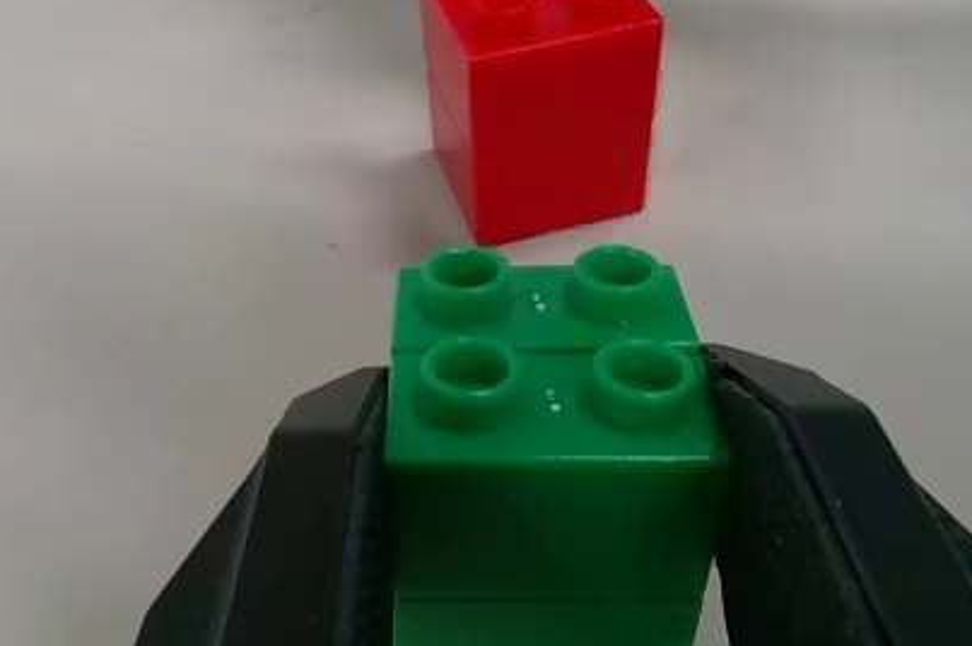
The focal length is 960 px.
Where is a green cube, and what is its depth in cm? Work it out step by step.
Location: (551, 483)
Edge pixels: (394, 478), (727, 478)
Apparent size = 727 - 394 = 333 px
True size: about 2.9 cm
Depth = focal length * true size / apparent size = 960 * 2.9 / 333 = 8.4 cm
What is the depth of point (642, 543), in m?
0.09
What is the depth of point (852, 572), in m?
0.06
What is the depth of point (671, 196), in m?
0.17
